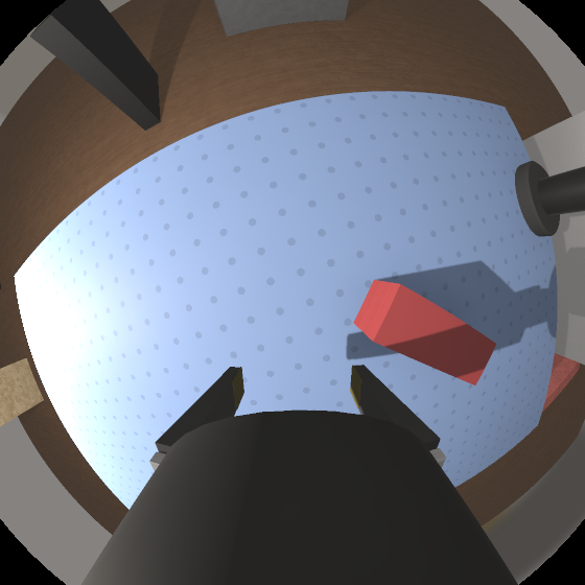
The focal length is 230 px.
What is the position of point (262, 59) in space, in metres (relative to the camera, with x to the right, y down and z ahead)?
(-0.168, -1.317, 0.810)

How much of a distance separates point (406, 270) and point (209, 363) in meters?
0.170

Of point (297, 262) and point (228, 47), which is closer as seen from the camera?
point (297, 262)

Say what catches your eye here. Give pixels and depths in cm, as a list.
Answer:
- block [423, 331]: 11.9 cm

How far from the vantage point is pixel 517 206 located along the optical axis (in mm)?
150

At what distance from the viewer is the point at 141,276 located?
0.162 m

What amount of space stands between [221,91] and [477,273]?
1.350 metres

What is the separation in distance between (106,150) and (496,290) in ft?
5.636

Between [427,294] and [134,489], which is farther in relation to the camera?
[134,489]

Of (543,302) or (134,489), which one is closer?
(543,302)

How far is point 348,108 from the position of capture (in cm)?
14.6

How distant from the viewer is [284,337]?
0.544 feet

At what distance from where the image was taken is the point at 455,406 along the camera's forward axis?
0.567ft

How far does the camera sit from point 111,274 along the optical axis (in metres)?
0.162

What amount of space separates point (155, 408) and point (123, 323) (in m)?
0.088

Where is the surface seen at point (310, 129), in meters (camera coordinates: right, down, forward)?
(0.014, -0.129, 0.149)

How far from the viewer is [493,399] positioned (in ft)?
0.568

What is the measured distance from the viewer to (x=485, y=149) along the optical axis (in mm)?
145
